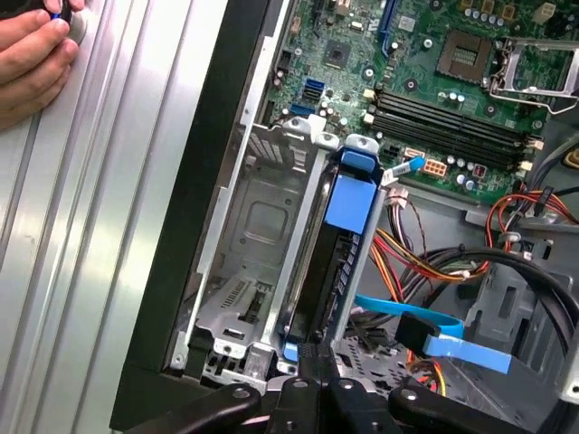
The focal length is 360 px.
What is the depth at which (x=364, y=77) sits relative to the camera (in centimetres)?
31.9

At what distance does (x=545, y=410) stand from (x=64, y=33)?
47.2 centimetres

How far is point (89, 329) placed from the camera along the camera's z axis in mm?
356

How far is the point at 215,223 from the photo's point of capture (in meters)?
0.177

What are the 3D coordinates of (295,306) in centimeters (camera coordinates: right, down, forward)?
(0.3, 4.6, 19.3)

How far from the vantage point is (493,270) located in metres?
0.282

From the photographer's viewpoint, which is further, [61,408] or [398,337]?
[61,408]

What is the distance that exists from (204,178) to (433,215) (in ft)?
0.787

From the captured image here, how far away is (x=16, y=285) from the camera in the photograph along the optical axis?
353 mm

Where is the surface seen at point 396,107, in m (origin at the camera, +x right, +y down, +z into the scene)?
(0.094, -0.101, 0.314)

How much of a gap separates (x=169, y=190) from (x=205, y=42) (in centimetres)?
14.7

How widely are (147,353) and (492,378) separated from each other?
0.269 meters

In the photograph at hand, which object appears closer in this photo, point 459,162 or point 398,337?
point 398,337

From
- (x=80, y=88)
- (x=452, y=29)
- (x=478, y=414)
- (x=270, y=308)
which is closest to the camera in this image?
(x=478, y=414)

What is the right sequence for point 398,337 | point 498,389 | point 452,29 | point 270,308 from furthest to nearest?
point 452,29 > point 498,389 > point 270,308 > point 398,337

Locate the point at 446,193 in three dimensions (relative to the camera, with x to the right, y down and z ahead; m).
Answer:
(0.146, -0.026, 0.331)

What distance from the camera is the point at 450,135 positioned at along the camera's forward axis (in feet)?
1.030

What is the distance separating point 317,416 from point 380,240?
0.199m

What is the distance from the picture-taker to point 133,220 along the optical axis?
0.350 meters

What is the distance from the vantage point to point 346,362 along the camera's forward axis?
10.34 inches

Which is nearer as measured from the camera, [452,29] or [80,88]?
[452,29]

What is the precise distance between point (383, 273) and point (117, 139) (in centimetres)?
27.8

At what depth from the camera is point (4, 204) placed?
0.350m
